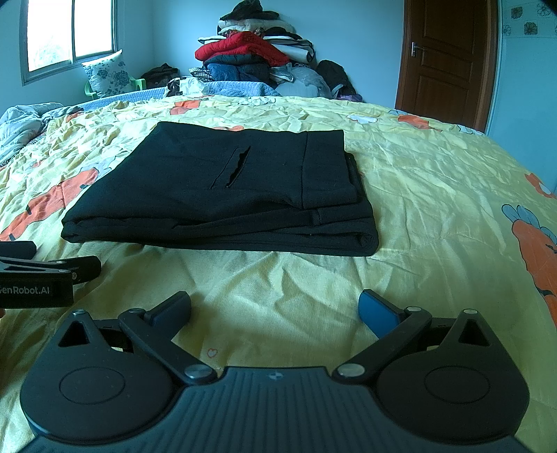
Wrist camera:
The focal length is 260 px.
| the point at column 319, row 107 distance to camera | 54.5 centimeters |
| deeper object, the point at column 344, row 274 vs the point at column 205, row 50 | the point at column 205, row 50 |
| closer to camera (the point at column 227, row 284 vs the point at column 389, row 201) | the point at column 227, row 284 |
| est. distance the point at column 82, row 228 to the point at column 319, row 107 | 53.5 centimeters |
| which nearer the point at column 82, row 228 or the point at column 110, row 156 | the point at column 82, row 228 |
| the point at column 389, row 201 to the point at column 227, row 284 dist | 16.7 centimeters |
